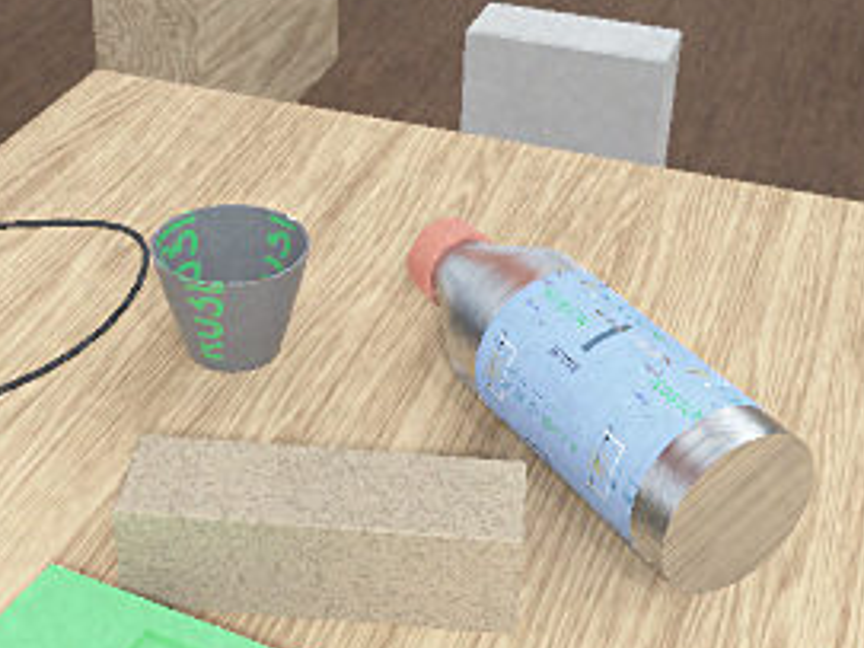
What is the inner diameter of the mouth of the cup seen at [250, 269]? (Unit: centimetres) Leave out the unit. 5.3
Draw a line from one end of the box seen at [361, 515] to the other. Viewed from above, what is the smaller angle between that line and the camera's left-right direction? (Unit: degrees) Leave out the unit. 4
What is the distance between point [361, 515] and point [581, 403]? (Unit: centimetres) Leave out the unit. 7.8
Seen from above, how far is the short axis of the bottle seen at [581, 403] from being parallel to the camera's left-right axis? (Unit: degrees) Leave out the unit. 32
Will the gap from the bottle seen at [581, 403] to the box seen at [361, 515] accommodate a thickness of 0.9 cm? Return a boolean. True
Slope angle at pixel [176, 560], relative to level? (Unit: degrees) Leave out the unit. 90
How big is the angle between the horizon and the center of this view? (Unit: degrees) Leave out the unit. 33
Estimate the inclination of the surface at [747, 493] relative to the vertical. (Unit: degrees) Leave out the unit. 0
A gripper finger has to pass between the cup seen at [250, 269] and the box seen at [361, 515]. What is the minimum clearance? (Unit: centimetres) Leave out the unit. 7.3
